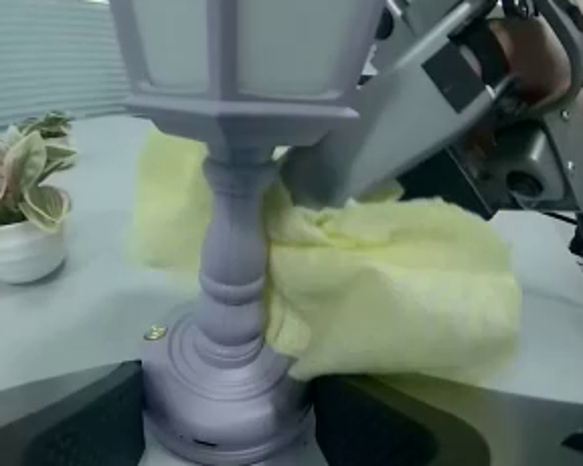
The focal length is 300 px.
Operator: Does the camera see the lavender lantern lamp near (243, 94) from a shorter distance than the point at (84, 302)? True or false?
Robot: True
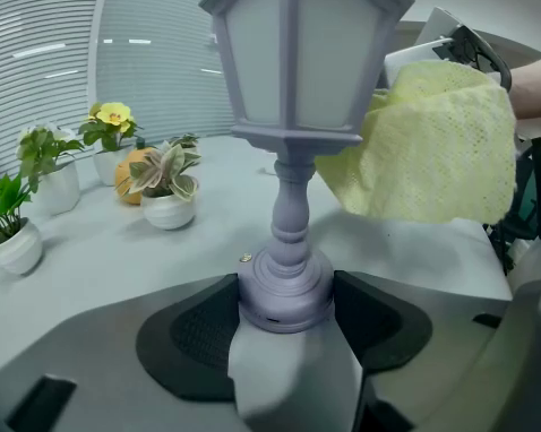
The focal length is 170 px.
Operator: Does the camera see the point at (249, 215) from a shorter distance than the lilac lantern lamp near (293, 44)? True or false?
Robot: False
